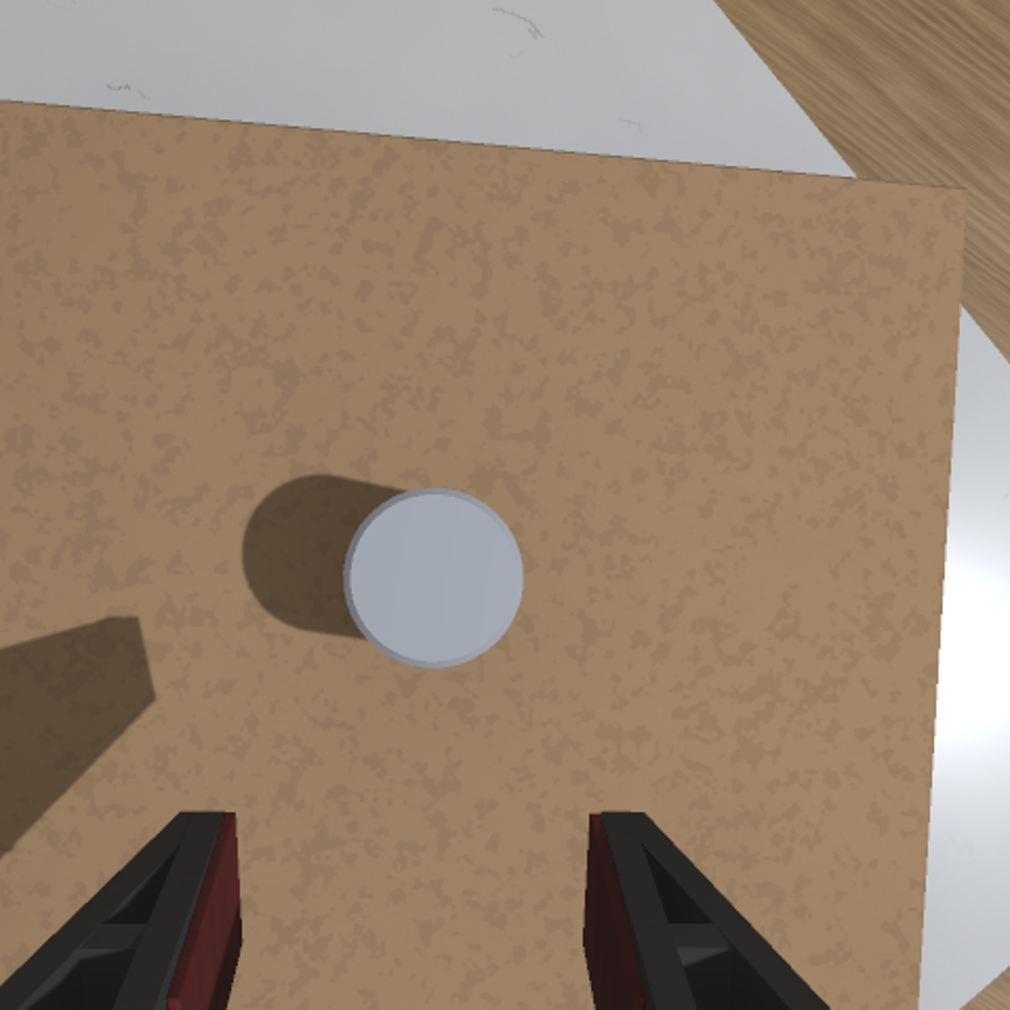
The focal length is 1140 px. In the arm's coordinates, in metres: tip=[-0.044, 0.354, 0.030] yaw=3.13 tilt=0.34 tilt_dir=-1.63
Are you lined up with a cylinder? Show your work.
Cylinder: at (432, 577)
Going straight down, the gripper lands at: (413, 710)
Gap right in the picture ~ 0.003 m
Gap up in the picture ~ 0.030 m
Picture right, in the arm's axes = (cos(yaw), sin(yaw)) = (cos(3.13), sin(3.13)) = (-1.000, 0.012)
Picture up, in the arm's axes = (-sin(yaw), cos(yaw)) = (-0.012, -1.000)
Move = gap right * picture right + gap up * picture up = 0.003 * (-1.000, 0.012) + 0.030 * (-0.012, -1.000) = (-0.003, -0.030) m
Goal = tip + move = (-0.044, 0.354) + (-0.003, -0.030) = (-0.047, 0.324) m
Length of the move = sqrt((-0.003)**2 + (-0.030)**2) = 0.030 m
Lined up (within 0.02 m)? 0.030 >= 0.02, so no
